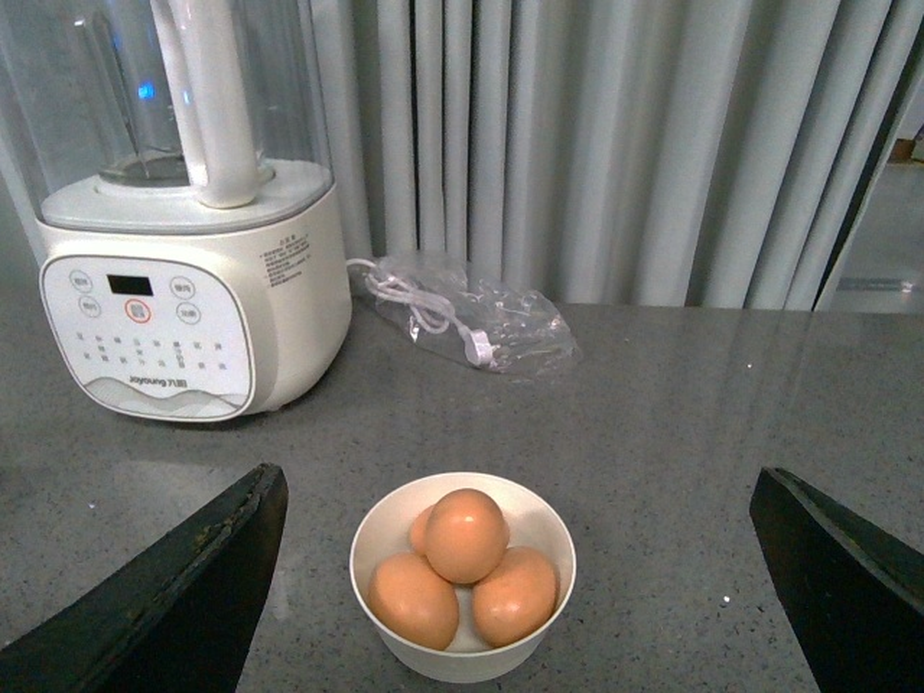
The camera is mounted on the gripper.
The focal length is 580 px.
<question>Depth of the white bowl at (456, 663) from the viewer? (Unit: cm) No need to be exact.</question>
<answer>26cm</answer>
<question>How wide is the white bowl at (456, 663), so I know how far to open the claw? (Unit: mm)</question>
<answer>115mm</answer>
